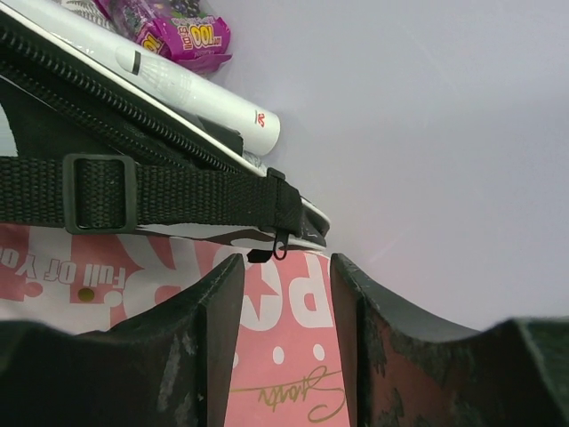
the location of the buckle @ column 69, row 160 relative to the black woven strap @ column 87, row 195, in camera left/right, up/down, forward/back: 3 millimetres to the left, 10 millimetres up and 4 millimetres back
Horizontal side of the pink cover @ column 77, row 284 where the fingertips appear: right
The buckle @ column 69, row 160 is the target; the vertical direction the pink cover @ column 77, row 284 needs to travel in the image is up.
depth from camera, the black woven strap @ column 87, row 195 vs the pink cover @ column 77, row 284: closer
